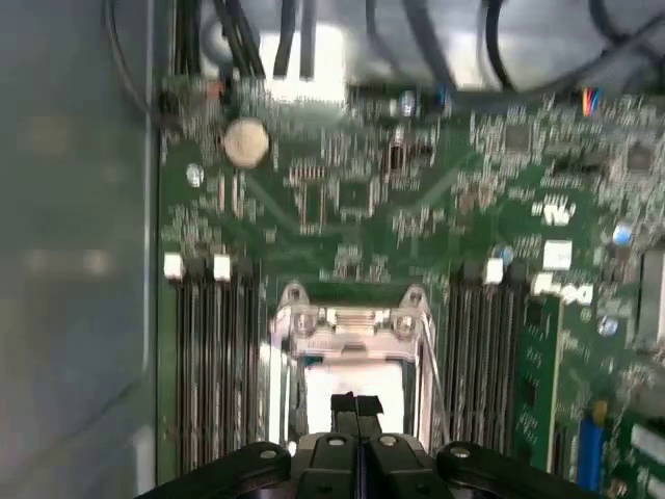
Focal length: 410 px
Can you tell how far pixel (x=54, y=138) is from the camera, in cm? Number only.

12.0

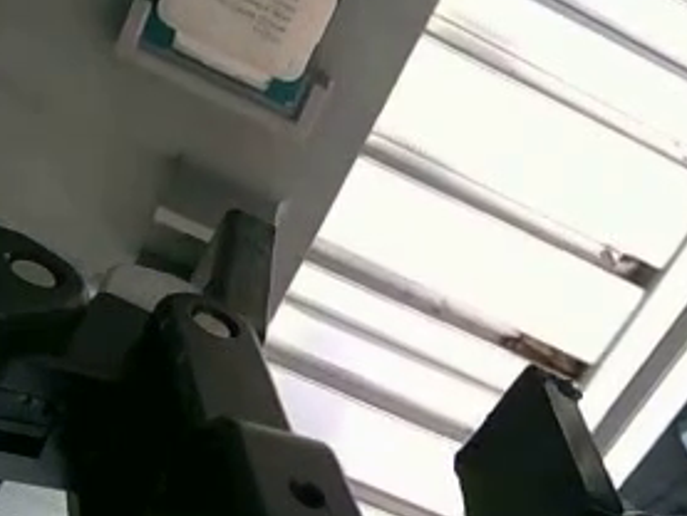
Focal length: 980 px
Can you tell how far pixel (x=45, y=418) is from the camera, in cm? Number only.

10.2

